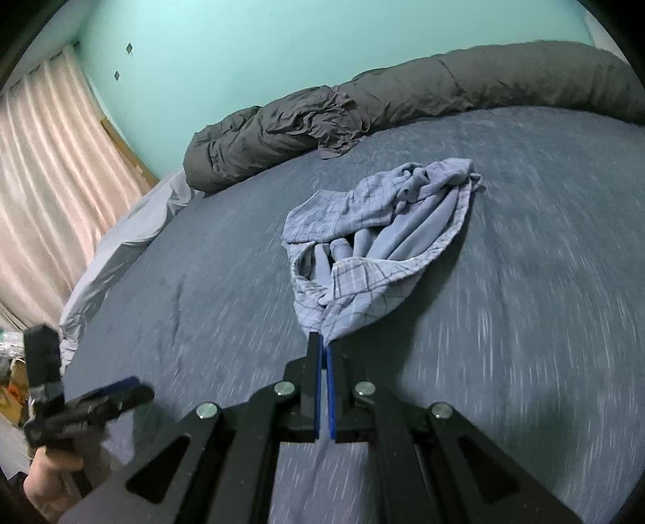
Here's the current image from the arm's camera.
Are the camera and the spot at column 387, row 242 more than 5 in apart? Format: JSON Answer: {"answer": true}
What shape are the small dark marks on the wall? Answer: They are diamond-shaped.
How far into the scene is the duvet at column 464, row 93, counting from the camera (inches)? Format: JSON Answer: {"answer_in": 14.6}
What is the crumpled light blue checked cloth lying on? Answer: On the grey bed sheet
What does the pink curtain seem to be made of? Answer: It seems to be made of fabric.
